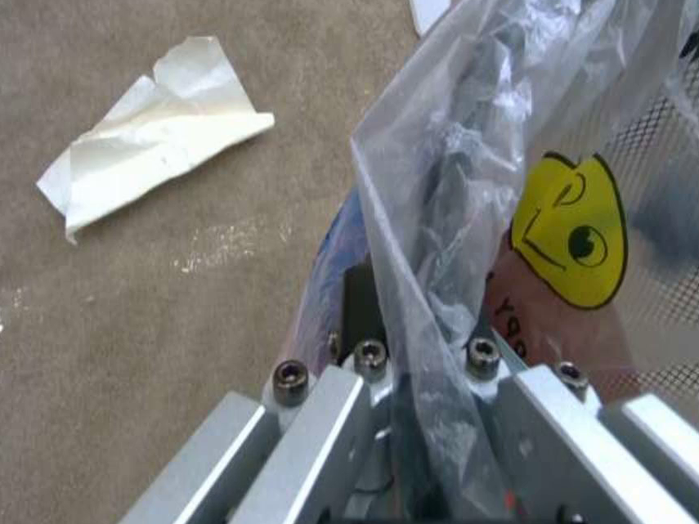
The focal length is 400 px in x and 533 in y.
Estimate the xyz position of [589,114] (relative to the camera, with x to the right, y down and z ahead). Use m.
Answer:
(0.099, -0.046, 0.161)

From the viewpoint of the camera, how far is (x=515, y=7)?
0.112 meters

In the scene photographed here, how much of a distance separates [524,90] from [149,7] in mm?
632

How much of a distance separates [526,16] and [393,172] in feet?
0.168

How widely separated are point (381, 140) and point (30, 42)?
614 mm

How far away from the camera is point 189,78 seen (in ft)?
1.574

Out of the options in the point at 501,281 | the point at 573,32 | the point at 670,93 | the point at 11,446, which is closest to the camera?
the point at 573,32

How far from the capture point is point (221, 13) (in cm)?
61.4

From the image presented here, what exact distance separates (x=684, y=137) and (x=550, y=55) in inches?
3.07

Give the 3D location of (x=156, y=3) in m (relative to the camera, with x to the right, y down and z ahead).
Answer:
(-0.283, -0.285, 0.592)

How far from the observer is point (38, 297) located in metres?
0.420

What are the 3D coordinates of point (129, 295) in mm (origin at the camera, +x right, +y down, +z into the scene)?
(-238, 27, 441)

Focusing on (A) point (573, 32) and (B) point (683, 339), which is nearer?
(A) point (573, 32)

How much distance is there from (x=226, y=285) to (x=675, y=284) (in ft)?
1.360

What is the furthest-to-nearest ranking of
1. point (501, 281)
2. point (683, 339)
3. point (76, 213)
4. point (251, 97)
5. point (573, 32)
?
1. point (251, 97)
2. point (76, 213)
3. point (501, 281)
4. point (683, 339)
5. point (573, 32)

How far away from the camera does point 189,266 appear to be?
0.468m

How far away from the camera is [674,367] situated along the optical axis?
0.189m

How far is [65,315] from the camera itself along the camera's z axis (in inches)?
16.52

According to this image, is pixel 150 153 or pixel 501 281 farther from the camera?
pixel 150 153

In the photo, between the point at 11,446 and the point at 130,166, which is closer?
the point at 11,446

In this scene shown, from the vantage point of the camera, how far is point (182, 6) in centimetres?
60.1

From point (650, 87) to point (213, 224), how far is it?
0.446 metres

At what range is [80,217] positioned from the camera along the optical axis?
16.91 inches
